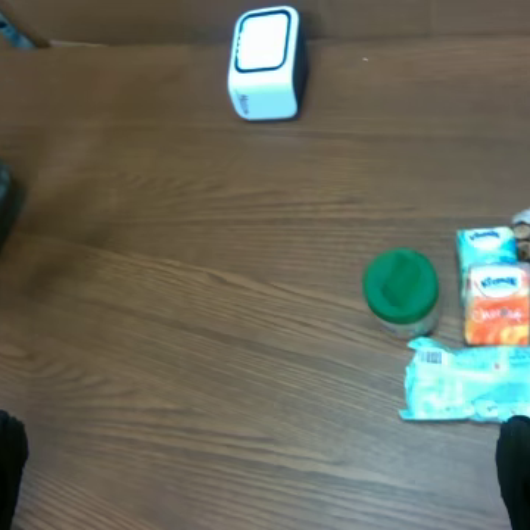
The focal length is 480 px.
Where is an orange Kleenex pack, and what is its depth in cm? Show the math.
Location: (498, 289)
Edges: (498, 264), (498, 343)
Span in pixels = 343 - 264 = 79 px
Real span ~ 7.3 cm
Depth = focal length * real span / span in pixels = 480 * 7.3 / 79 = 44.4 cm
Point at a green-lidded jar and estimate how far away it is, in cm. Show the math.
Location: (399, 278)
Edges: (364, 295), (438, 292)
Span in pixels = sqrt((438 - 364)**2 + (295 - 292)**2) = 74 px
Real span ~ 6.2 cm
Depth = focal length * real span / span in pixels = 480 * 6.2 / 74 = 40.2 cm
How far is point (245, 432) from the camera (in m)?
0.498
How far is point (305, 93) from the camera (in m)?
0.657
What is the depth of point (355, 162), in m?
0.584
